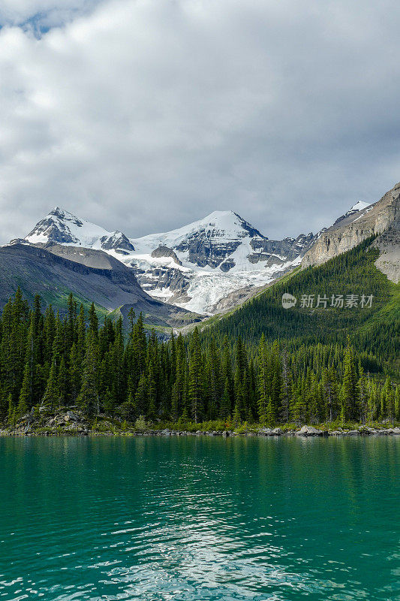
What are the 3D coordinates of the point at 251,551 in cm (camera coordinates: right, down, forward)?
(273, 1340, 2458)

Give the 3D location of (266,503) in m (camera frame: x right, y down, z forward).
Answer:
(5.13, 15.76, 35.62)

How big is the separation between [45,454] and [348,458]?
139 feet

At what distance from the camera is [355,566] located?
22.7 meters

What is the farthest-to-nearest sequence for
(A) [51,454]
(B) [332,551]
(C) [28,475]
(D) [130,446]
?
(D) [130,446], (A) [51,454], (C) [28,475], (B) [332,551]

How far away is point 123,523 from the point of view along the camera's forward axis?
29.8 meters

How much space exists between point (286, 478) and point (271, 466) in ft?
25.5

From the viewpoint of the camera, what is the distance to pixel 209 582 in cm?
2067

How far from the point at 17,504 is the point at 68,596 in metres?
18.4

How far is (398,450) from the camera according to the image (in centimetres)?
7831

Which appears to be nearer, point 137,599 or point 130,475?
point 137,599

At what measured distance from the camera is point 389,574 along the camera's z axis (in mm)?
21906

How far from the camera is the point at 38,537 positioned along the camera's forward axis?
26.8 m

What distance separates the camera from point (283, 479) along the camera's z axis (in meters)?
45.8

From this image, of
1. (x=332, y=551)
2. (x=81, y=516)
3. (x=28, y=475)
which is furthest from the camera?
(x=28, y=475)

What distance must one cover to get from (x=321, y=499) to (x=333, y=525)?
765cm

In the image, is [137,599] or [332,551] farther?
[332,551]

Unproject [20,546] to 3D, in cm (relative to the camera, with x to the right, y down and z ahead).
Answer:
(-985, 1350, 2520)

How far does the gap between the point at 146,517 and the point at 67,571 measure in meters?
10.4

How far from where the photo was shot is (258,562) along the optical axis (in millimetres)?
22984

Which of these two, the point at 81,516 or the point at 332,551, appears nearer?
the point at 332,551

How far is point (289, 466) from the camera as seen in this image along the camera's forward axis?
54594mm

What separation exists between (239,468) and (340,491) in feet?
50.4
